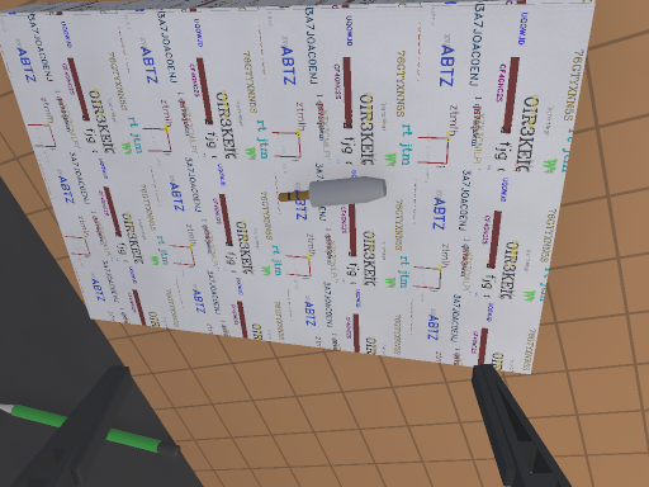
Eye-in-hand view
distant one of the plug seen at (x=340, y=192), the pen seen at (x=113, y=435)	The pen.
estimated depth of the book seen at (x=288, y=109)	206 mm.
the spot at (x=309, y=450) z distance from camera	344 mm.
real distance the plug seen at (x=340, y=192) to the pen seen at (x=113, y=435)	269 mm.
